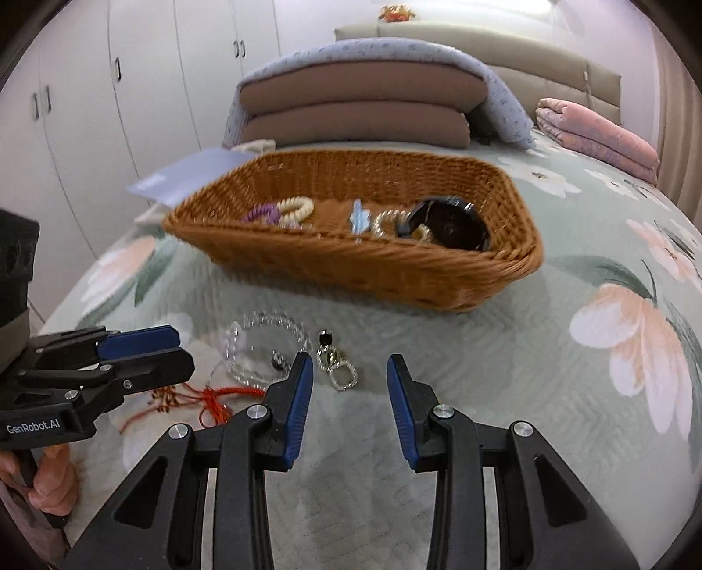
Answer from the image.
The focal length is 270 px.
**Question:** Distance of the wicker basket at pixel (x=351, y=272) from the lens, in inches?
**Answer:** 6 inches

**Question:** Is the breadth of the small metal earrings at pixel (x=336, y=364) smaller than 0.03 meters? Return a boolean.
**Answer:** true

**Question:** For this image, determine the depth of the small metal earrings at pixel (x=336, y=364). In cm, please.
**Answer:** 15 centimeters

